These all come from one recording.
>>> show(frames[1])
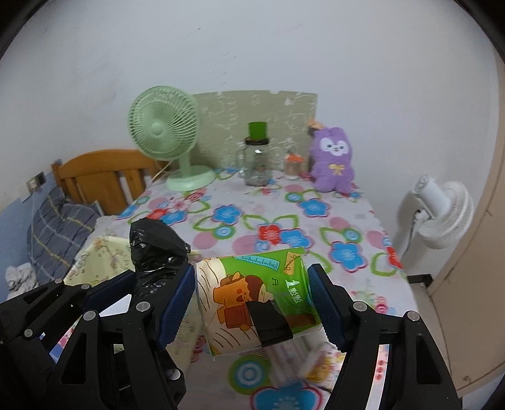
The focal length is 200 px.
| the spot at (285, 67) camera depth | 51.0 cm. |
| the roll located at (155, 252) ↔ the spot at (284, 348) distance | 20.3 cm. |
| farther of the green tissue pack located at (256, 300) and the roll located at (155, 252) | The roll. |
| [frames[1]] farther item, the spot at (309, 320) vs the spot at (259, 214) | The spot at (259, 214). |
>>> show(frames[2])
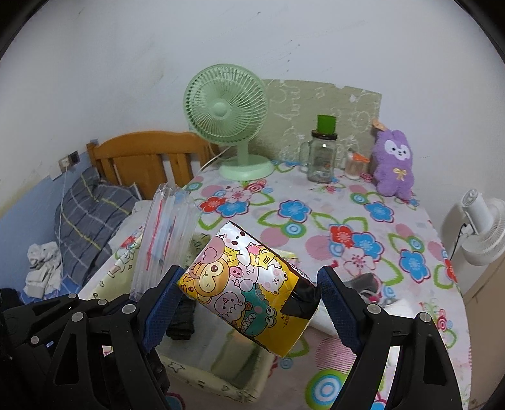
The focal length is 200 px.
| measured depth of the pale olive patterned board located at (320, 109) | 54.4 cm. |
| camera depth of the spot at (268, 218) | 41.0 cm. |
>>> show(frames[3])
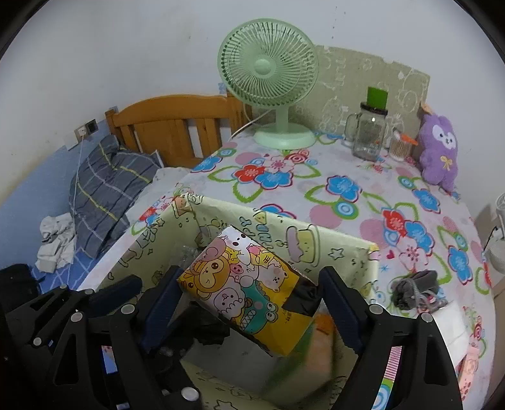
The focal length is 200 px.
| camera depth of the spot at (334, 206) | 31.2 cm. |
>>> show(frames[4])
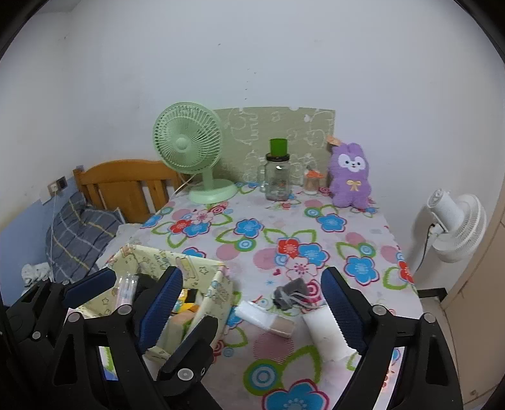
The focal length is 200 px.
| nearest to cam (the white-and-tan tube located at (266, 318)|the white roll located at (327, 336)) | The white roll. |
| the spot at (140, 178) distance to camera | 81.9 cm. |
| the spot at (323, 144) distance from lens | 62.8 cm. |
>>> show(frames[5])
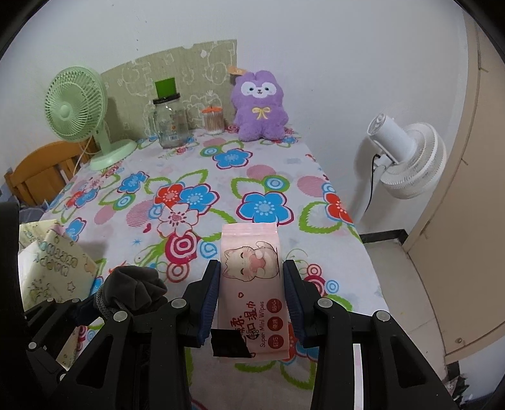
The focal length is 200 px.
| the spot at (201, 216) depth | 27.7 cm. |
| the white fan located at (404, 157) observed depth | 46.2 cm. |
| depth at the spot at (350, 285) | 18.6 cm. |
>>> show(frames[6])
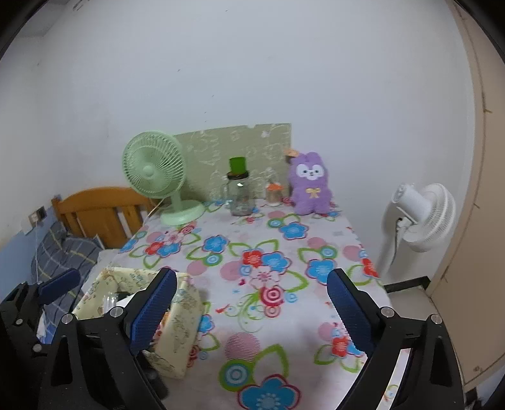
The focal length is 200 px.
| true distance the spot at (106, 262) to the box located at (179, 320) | 58.3 cm. |
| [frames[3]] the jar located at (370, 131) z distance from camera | 38.5 cm. |
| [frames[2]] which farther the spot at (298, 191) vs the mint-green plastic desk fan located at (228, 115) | The spot at (298, 191). |
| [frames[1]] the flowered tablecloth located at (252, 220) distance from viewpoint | 44.5 cm. |
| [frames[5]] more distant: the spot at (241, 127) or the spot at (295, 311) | The spot at (241, 127). |
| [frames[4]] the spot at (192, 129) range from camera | 47.2 cm. |
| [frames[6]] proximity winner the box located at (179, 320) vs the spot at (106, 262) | The box located at (179, 320). |
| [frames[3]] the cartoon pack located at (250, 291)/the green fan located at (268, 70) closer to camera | The cartoon pack. |
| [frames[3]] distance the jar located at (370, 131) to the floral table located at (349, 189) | 17.7 cm. |
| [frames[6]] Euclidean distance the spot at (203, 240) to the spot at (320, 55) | 73.6 cm. |
